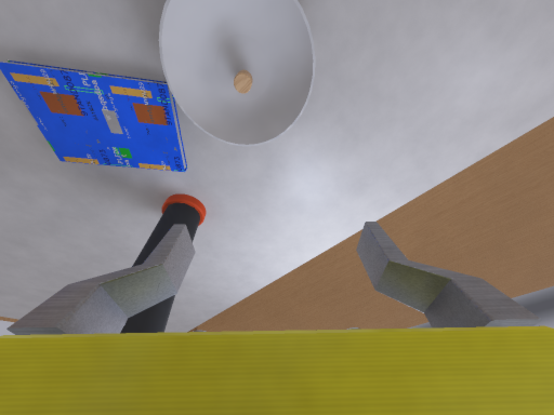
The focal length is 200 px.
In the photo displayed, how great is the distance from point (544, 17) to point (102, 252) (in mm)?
956

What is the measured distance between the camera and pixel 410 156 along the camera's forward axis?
0.385 m

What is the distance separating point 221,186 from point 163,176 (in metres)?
0.112

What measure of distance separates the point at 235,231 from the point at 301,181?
220 mm

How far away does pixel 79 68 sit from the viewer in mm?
273

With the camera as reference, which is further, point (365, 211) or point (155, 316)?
point (365, 211)

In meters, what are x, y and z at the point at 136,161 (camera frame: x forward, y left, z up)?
(0.350, 0.250, 0.082)

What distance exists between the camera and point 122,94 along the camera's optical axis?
281 millimetres

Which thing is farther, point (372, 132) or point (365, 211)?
point (365, 211)

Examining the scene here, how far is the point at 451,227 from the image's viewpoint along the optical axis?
1742mm

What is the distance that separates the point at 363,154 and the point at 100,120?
1.463 ft

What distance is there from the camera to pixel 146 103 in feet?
0.950

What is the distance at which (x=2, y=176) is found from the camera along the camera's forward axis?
37.6 centimetres

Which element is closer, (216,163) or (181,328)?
(216,163)

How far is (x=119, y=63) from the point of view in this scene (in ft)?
0.888

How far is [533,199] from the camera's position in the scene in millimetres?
1557

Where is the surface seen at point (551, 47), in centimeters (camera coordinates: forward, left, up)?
(28.0, -39.1, 22.9)
